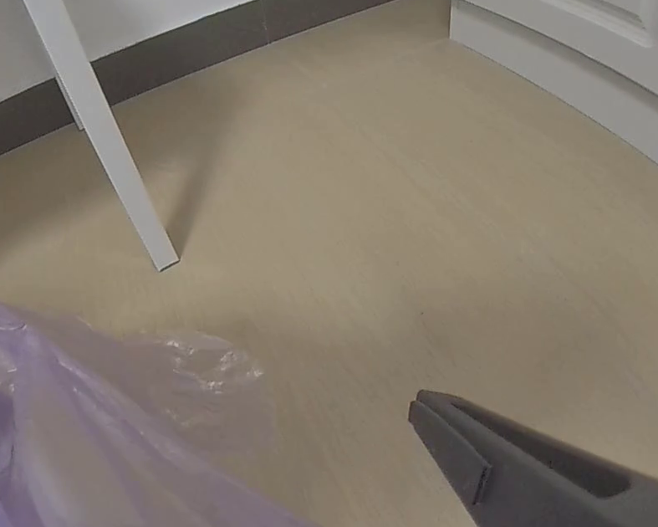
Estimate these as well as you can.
Q1. Any idea how far the surface at <354, 237> is from the surface at <326, 413>?
A) 187 millimeters
B) 376 millimeters
C) 265 millimeters
D) 533 millimeters
A1. A)

Q2. Give me the range from the camera to the surface at <589, 243>.
A) 447 millimeters
B) 211 millimeters
A2. A)

Q3. Which is nearest the camera out of the surface at <274, 496> and the surface at <487, 235>?
A) the surface at <487, 235>
B) the surface at <274, 496>
A3. B)

Q4. What's the depth to the surface at <76, 284>?
A) 267 millimeters
B) 436 millimeters
C) 163 millimeters
A4. B)

